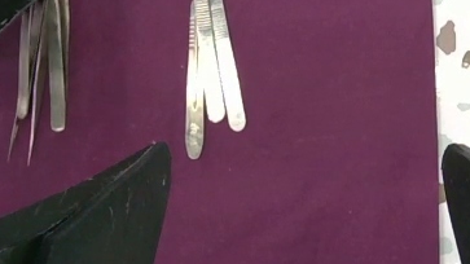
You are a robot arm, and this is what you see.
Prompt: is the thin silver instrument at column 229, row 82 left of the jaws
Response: yes

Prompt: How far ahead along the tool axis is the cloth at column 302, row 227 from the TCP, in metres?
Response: 0.054 m

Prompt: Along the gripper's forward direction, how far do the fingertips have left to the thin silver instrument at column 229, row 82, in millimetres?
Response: 132 mm

